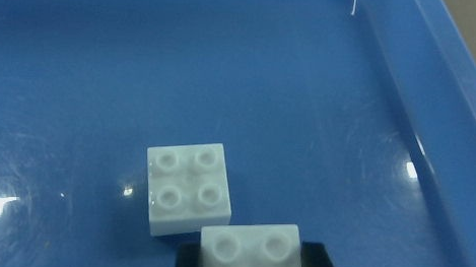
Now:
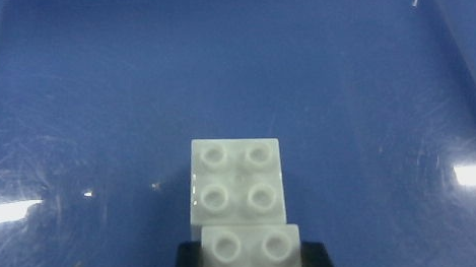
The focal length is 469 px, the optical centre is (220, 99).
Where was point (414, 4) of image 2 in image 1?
[349, 17]
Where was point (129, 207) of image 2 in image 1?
[92, 195]
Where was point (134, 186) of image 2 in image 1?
[97, 177]
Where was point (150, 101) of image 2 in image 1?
[112, 102]
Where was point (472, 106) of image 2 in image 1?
[392, 107]
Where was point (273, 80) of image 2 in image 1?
[222, 84]
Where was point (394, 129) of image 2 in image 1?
[324, 127]
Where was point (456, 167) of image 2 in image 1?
[377, 160]
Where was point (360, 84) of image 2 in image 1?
[298, 88]
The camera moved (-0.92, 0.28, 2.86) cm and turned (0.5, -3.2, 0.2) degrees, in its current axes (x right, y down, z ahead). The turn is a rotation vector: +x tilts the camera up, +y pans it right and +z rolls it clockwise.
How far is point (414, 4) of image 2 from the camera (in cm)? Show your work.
Same point in image 1: (349, 17)
Lens distortion: small
Without the rotation = (349, 17) rotated by (-0.5, 3.2, -0.2) degrees = (377, 19)
Shift in x = 377 - 414 = -37 px
Pixels from centre = 377 - 220 = 157 px
Depth = (focal length · move right - pixels from centre · move ahead) / shift = (469 · (-0.92) - 157 · 2.86) / (-37) = (-431.48 - 449.02) / (-37) = -880.5 / (-37) = 23.8 cm
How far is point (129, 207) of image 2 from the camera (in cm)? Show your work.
Same point in image 1: (92, 195)
Lens distortion: small
Without the rotation = (92, 195) rotated by (-0.5, 3.2, -0.2) degrees = (120, 198)
Shift in x = 120 - 129 = -9 px, too small to triangulate
Depth ≈ 17.6 cm
